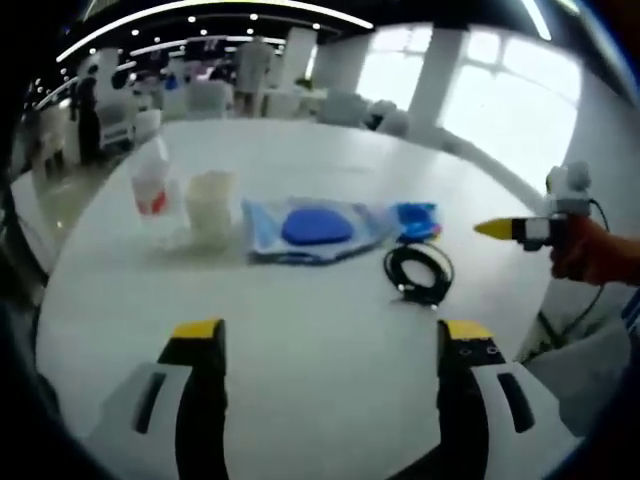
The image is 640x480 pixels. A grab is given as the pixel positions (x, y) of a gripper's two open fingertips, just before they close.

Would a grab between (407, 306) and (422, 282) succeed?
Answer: Yes

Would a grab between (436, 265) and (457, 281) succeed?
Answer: No

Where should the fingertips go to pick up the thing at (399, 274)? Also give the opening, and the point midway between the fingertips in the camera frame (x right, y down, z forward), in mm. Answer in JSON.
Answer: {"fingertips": [[426, 280], [449, 300]], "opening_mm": 49, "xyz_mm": [164, 83, 280]}

